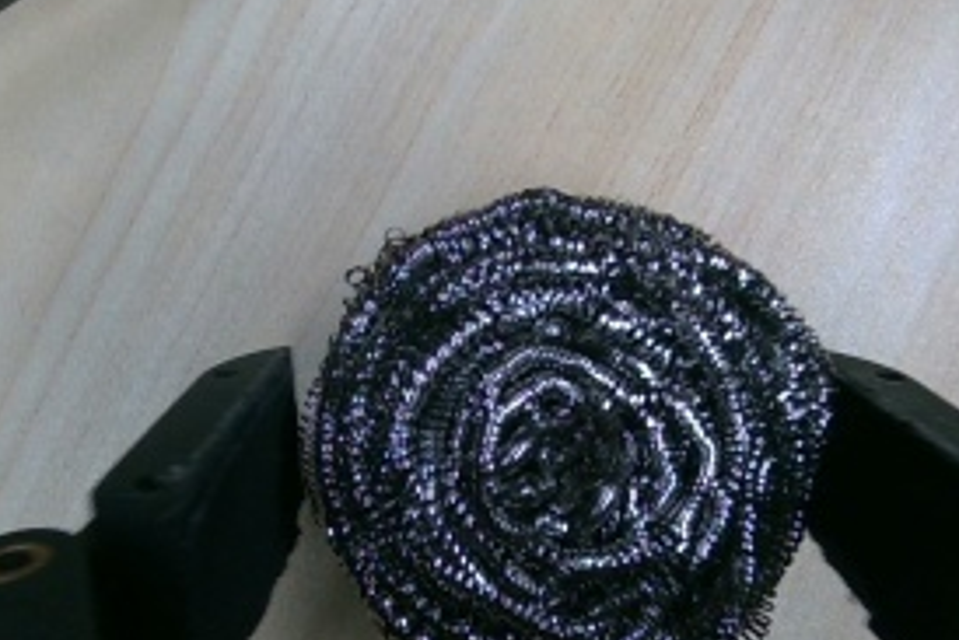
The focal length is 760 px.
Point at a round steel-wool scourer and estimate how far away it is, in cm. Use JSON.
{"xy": [568, 407], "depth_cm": 7.7}
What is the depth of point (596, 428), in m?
0.077
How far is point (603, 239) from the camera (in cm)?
8.2
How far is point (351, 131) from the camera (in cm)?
11.9
